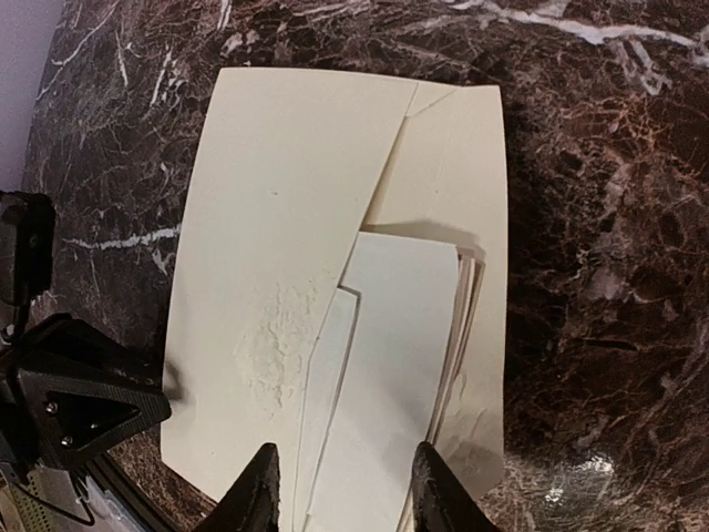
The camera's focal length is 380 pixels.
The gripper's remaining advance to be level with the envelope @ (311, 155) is 8.5 centimeters.
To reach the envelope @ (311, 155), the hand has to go left.
